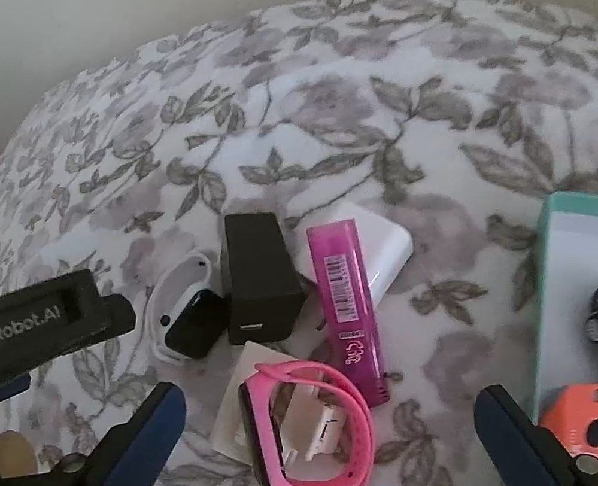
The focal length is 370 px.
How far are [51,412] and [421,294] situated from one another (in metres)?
0.28

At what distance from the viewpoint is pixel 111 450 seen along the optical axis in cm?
6.8

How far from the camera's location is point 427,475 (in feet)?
0.42

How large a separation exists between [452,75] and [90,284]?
256 millimetres

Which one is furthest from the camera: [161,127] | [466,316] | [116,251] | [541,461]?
[161,127]

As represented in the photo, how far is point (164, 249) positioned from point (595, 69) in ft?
1.16

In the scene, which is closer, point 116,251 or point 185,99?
point 116,251

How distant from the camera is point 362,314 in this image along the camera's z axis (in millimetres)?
142

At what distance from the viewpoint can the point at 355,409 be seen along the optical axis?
13.5 centimetres

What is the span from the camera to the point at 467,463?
125 mm

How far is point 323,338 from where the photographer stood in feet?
0.58

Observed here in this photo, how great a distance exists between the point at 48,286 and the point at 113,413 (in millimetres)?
149

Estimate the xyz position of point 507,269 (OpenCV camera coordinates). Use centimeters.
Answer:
(10.1, 1.1, 15.9)

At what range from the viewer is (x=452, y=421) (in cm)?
13.7

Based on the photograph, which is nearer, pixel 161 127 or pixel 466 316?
pixel 466 316

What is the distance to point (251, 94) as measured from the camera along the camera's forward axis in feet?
0.93

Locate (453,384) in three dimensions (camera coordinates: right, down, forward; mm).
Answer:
(68, 62, 144)

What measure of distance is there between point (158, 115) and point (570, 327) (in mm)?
375

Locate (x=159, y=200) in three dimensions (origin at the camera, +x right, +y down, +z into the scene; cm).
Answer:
(-10.5, -3.4, 26.3)

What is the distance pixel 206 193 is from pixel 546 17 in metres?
0.34

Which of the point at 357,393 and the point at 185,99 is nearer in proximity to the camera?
the point at 357,393

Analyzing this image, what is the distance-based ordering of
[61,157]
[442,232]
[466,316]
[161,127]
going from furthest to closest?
[61,157], [161,127], [442,232], [466,316]

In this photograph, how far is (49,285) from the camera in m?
0.09
